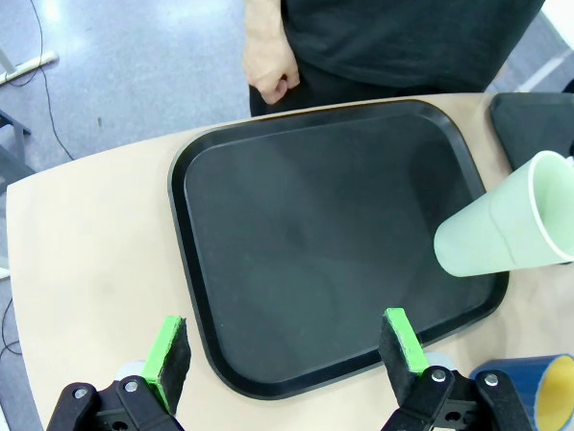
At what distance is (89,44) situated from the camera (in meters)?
1.370

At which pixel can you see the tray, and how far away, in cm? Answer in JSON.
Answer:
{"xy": [332, 239], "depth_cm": 34.0}

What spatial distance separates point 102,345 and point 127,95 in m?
1.320

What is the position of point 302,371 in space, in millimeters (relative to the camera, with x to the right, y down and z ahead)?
(15, 144, 300)

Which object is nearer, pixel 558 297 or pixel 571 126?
pixel 558 297

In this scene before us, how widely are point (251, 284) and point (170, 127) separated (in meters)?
1.158

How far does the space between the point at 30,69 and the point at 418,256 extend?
1833 millimetres

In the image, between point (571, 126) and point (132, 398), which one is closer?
point (132, 398)

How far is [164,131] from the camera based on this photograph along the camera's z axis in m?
1.300

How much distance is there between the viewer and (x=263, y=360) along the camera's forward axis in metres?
0.298

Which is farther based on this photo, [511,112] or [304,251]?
[511,112]

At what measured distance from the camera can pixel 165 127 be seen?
1.305 m

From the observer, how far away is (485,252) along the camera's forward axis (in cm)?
27.3

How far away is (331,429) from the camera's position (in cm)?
29.0

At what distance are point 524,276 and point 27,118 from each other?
5.873 feet

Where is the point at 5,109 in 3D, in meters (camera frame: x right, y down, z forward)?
(-1.347, -0.523, 1.220)

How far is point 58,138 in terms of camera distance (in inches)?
48.30

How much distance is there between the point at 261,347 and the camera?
0.301m
